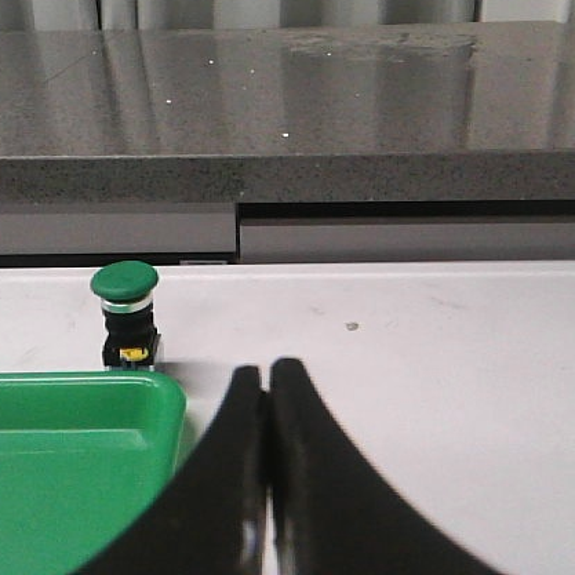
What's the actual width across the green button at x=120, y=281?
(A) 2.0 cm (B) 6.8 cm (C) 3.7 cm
C
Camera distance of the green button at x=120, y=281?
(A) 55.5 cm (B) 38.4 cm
B
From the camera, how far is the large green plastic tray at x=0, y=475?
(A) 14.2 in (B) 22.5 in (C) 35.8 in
A
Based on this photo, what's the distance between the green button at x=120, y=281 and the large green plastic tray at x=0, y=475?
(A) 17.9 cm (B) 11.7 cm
B
